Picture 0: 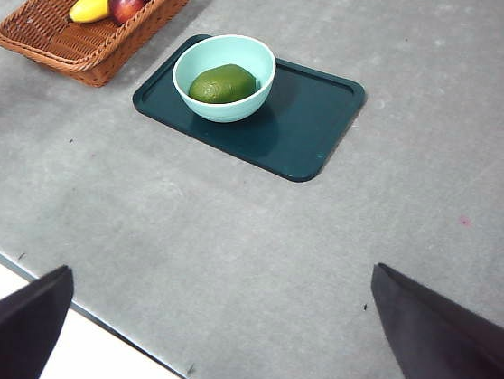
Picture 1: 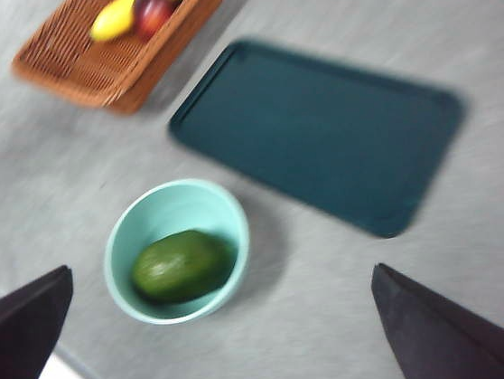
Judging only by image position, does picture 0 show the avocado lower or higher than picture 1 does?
higher

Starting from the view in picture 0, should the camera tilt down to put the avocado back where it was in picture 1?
no

